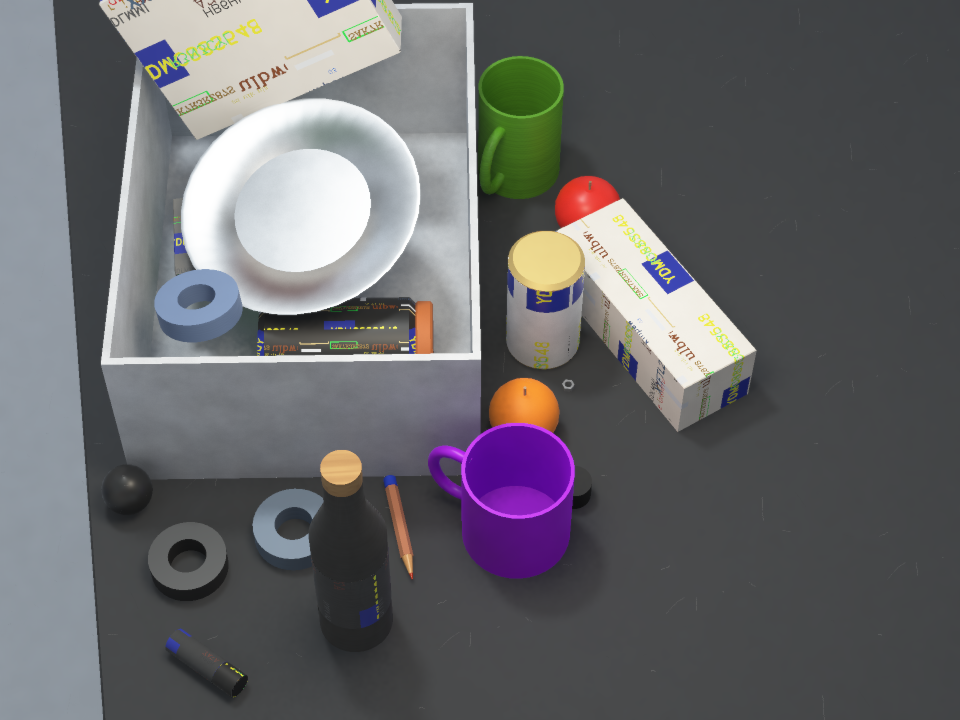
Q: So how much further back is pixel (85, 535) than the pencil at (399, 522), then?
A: 0.82 m
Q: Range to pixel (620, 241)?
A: 1.75 m
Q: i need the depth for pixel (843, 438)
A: 1.71 m
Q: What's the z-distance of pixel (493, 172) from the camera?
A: 1.85 m
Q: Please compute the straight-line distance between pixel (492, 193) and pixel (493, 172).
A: 0.03 m
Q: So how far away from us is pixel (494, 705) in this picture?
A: 1.56 m
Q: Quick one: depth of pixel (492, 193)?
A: 1.83 m
